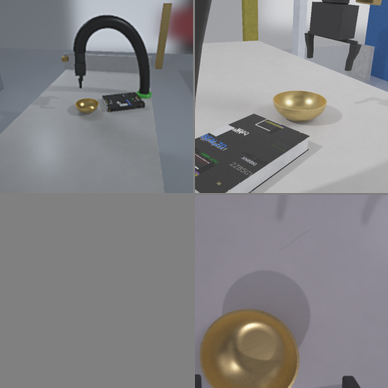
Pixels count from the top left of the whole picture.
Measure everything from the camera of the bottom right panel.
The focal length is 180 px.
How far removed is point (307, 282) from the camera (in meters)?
0.25

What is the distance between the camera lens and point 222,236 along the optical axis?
25.6 centimetres

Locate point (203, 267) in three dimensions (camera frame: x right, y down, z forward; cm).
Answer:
(-12.4, -3.4, 26.3)

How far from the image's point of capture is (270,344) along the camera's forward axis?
0.849 ft

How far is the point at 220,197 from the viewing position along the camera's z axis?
0.25 meters

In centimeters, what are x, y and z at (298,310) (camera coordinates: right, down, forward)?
(1.0, 2.7, 25.3)

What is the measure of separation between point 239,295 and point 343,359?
17.5cm

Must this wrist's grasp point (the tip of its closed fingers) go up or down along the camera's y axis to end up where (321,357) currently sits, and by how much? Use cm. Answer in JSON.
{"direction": "down", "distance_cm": 3.1}

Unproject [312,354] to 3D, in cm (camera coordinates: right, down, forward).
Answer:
(3.0, 9.0, 25.7)

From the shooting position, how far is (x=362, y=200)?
229 millimetres

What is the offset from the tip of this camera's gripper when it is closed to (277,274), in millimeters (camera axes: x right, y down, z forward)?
(-6, -87, 126)

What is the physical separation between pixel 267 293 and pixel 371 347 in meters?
0.17

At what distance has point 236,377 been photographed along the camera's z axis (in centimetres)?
25.6

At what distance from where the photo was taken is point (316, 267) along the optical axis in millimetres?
245

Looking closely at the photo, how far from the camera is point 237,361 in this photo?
0.866 ft

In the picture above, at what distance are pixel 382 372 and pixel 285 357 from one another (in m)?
0.14

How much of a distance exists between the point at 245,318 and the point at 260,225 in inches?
5.05

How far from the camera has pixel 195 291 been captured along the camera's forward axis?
268 mm

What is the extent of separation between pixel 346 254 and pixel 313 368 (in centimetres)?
16.7

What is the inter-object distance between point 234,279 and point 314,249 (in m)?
0.12
